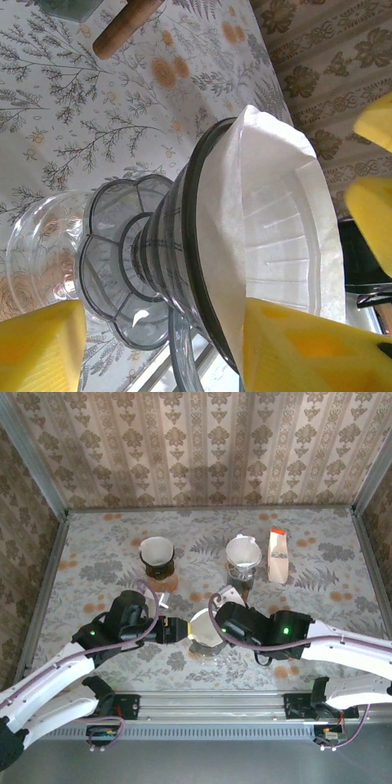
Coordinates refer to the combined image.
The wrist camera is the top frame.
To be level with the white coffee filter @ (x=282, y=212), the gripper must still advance 7.3 cm.
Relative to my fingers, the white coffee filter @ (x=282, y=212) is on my right.
